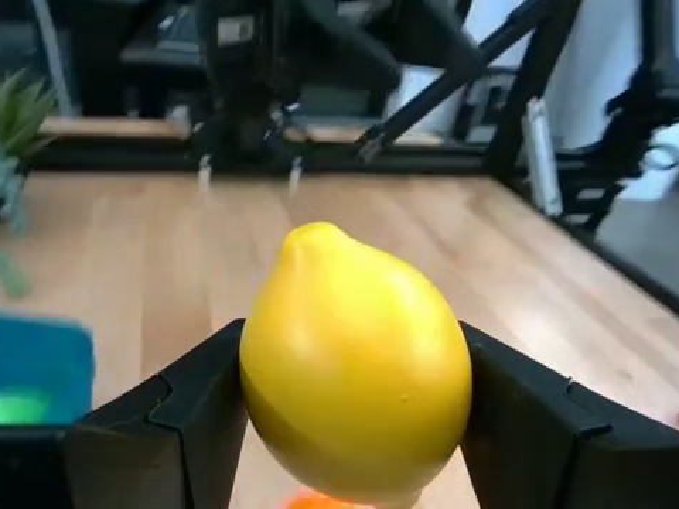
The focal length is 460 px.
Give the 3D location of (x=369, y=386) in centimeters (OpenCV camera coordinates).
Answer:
(0.4, 2.0, 7.0)

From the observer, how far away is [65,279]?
1.087ft

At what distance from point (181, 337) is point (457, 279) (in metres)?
0.251

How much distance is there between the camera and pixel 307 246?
2.97 inches

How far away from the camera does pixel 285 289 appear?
74mm

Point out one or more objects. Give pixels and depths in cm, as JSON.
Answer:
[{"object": "yellow lemon", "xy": [354, 379], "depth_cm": 7.0}]

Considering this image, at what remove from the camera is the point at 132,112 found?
775mm

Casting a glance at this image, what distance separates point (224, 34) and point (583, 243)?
462 millimetres

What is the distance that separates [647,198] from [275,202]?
10.037ft

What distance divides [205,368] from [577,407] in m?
0.056

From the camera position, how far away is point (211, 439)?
0.071 m

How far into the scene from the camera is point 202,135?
1.776 feet

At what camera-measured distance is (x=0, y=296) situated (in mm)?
305

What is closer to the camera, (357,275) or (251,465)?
(357,275)

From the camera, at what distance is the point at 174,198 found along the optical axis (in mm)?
462

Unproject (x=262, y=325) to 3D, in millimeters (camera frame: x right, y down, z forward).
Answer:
(-13, 12, 77)

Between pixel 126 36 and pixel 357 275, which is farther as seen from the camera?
pixel 126 36

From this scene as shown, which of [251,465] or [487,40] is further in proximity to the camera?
[487,40]
